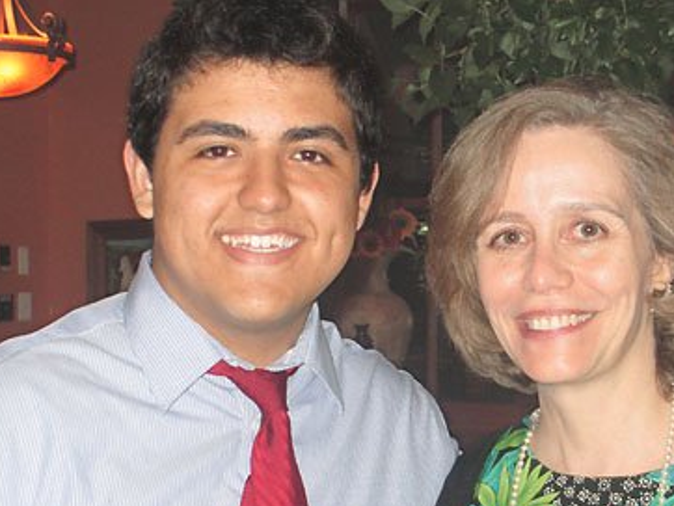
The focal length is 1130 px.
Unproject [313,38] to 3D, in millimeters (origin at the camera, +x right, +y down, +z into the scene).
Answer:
(-31, -296, 1573)

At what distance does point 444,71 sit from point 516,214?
420 mm

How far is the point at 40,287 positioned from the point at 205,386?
5479 mm

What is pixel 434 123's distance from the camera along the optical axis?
5692 mm

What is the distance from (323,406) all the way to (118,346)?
31 cm

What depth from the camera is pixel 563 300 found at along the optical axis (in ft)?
4.95

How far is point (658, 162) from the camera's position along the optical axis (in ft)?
5.09

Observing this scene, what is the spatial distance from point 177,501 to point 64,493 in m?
0.14

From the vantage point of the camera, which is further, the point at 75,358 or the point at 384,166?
the point at 384,166

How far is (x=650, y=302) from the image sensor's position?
64.0 inches

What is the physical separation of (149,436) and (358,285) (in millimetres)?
3479

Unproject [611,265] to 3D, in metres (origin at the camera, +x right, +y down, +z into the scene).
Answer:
(0.37, 0.02, 1.52)

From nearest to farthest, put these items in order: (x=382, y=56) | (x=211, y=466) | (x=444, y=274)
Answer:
(x=211, y=466)
(x=444, y=274)
(x=382, y=56)

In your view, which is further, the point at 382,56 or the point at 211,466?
the point at 382,56

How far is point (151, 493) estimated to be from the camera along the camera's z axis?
143cm

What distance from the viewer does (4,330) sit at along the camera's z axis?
263 inches

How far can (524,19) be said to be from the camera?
1.78 metres

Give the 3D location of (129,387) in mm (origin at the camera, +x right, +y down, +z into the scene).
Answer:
(-272, 178, 1509)

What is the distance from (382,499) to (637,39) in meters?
0.79

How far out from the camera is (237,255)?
1.52 meters

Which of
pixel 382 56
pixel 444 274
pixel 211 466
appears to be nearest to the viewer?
pixel 211 466

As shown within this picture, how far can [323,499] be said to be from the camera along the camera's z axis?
1.57 metres
